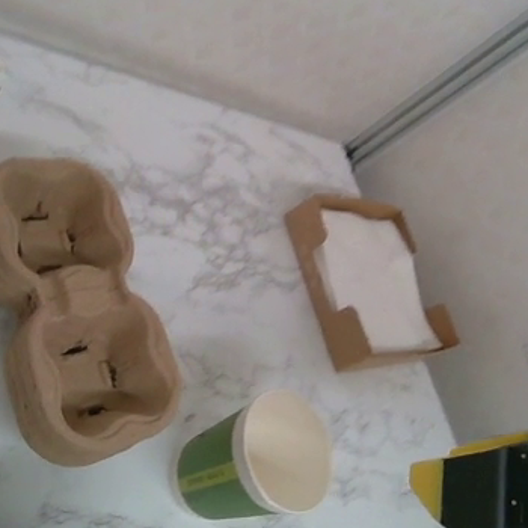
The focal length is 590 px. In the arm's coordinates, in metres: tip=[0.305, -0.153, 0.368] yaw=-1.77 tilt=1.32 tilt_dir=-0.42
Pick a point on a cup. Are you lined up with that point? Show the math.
Cup: pixel (254, 460)
Going straight down, the gripper lands: left of the picture
Gap right in the picture: about 0.217 m
Gap up in the picture: about 0.104 m
Picture right, in the arm's axes = (cos(yaw), sin(yaw)) = (cos(-1.77), sin(-1.77)) = (-0.198, -0.980)
Picture up, in the arm's axes = (-sin(yaw), cos(yaw)) = (0.980, -0.198)
Move = gap right * picture right + gap up * picture up = 0.217 * (-0.198, -0.980) + 0.104 * (0.980, -0.198) = (0.059, -0.233) m
New position = tip + move = (0.305, -0.153) + (0.059, -0.233) = (0.364, -0.386) m
Distance to move = sqrt(0.059^2 + (-0.233)^2) = 0.240 m
Lined up (within 0.02 m)? 0.240 >= 0.02, so no
